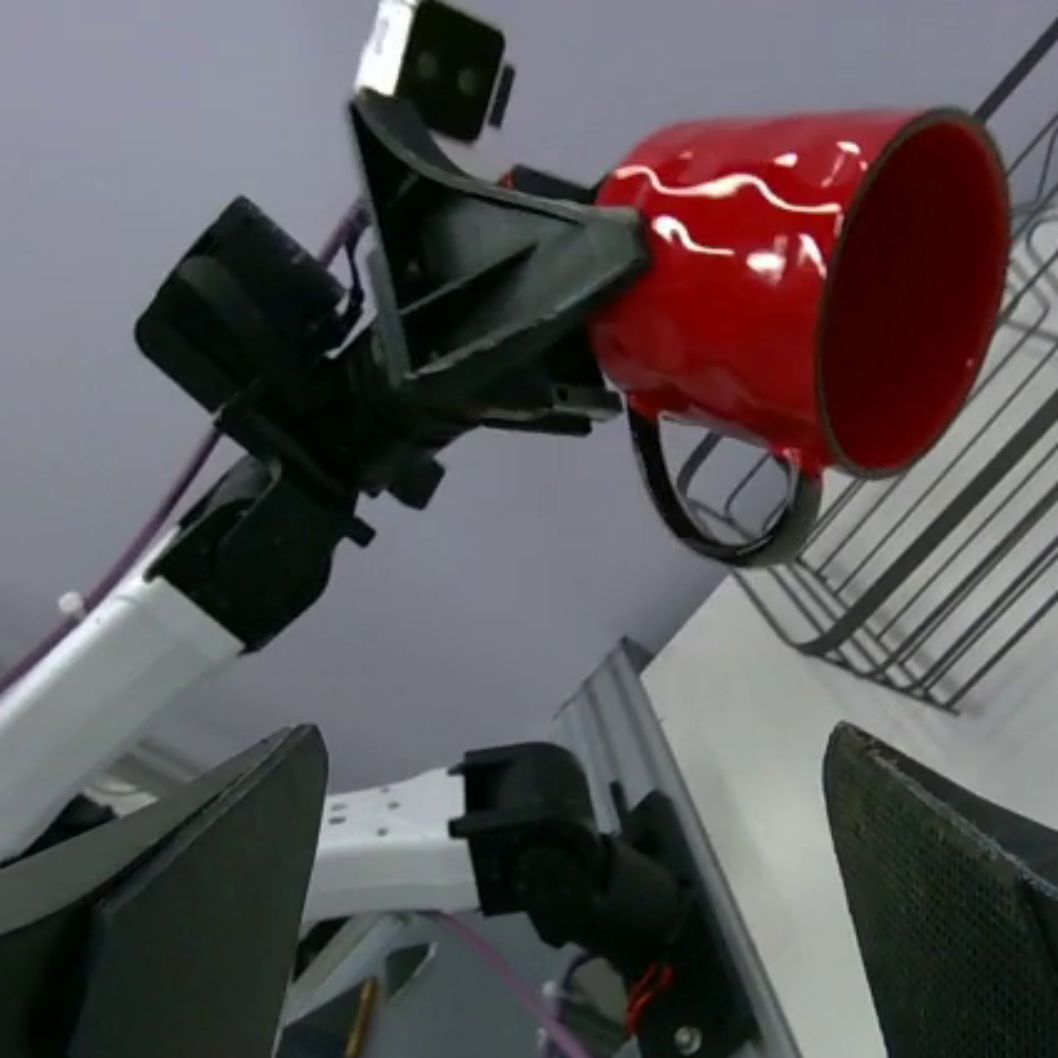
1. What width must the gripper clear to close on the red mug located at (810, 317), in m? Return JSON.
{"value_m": 0.108}
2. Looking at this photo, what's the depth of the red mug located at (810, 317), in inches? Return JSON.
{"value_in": 8.5}
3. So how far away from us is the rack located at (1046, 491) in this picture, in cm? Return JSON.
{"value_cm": 52.4}
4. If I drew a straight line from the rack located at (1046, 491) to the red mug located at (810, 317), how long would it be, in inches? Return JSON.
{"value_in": 14.5}
